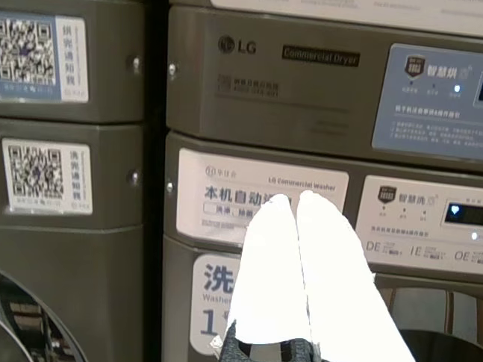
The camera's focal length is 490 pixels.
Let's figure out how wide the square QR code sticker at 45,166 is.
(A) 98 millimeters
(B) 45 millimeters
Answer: A
